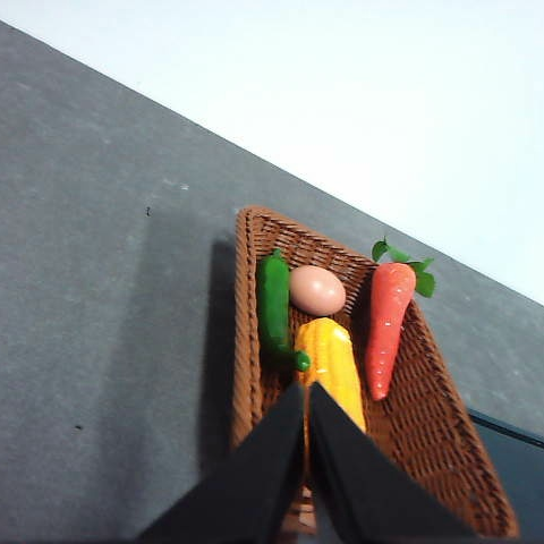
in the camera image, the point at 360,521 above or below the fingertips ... below
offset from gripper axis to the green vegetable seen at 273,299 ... 2.8 centimetres left / 9.7 centimetres down
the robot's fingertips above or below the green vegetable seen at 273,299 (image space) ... below
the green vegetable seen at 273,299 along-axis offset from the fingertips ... 28.1 centimetres
